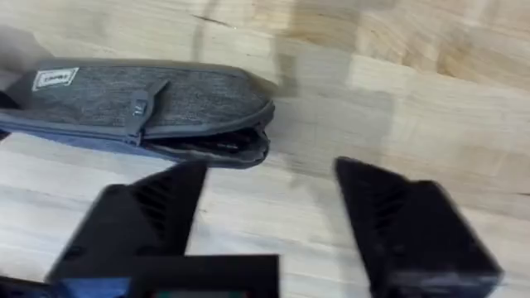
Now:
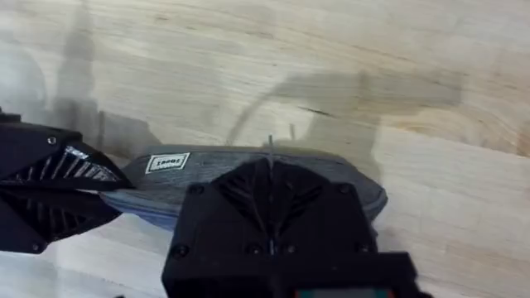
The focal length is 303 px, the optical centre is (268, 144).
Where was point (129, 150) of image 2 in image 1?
[20, 64]
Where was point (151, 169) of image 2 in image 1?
[38, 86]
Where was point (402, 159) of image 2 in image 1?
[298, 70]
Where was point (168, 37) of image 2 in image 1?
out of view
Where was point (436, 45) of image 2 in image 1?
out of view
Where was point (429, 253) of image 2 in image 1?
[321, 155]
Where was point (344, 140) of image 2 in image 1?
[243, 51]
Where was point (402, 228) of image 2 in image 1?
[299, 134]
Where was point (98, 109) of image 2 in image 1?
out of view
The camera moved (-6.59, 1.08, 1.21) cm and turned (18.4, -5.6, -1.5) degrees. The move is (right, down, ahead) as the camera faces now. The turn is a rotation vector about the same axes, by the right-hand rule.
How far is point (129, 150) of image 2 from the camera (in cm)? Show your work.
In image 1: (20, 64)
Lens distortion: small
With the camera's turn undone = (20, 64) rotated by (-18.4, 5.6, 1.5) degrees = (74, 160)
Parallax in x = 74 - 129 = -55 px
Pixels from centre = 74 - 268 = -194 px
Depth = (focal length * move right - pixels from centre * move ahead) / parallax = (303 * (-6.59) - (-194) * 1.21) / (-55) = (-1996.77 - (-234.74)) / (-55) = -1762.03 / (-55) = 32.0 cm
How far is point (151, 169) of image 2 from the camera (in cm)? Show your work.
In image 1: (38, 86)
Lens distortion: small
With the camera's turn undone = (38, 86) rotated by (-18.4, 5.6, 1.5) degrees = (84, 180)
Parallax in x = 84 - 151 = -67 px
Pixels from centre = 84 - 268 = -184 px
Depth = (focal length * move right - pixels from centre * move ahead) / parallax = (303 * (-6.59) - (-184) * 1.21) / (-67) = (-1996.77 - (-222.64)) / (-67) = -1774.13 / (-67) = 26.5 cm
